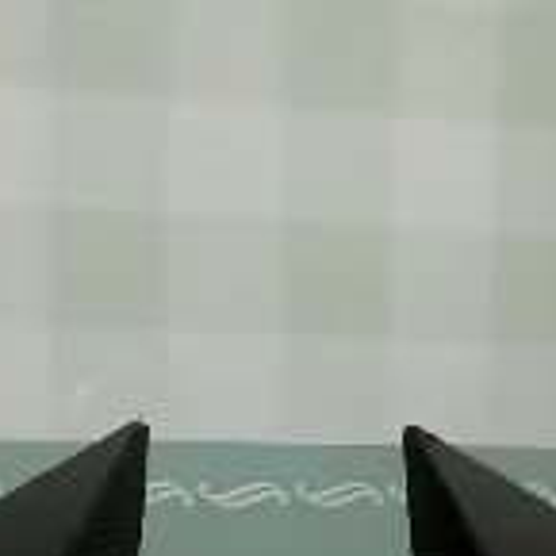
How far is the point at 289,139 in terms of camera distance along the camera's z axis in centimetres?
31.9

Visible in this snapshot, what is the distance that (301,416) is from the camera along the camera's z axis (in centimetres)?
32.6

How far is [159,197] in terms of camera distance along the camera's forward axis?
313 mm

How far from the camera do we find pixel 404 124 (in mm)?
325

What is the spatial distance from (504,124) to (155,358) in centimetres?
14.9

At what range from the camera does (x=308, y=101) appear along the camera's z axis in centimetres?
31.9

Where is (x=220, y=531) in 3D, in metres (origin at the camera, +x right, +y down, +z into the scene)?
(-0.020, 0.090, 0.324)

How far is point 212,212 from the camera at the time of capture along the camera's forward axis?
1.036ft

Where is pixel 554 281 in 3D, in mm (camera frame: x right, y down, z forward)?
(102, 1, 338)

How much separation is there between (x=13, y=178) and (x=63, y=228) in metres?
0.023

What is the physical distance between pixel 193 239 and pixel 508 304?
4.60 inches

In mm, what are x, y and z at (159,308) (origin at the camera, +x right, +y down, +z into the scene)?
(-40, 11, 315)

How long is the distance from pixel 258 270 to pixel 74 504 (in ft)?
0.757

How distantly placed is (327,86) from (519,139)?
0.072 metres

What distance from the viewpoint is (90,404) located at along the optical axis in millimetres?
313

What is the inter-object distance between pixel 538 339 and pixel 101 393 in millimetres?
159

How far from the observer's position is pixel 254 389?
1.058 feet

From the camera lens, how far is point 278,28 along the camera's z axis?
315 millimetres
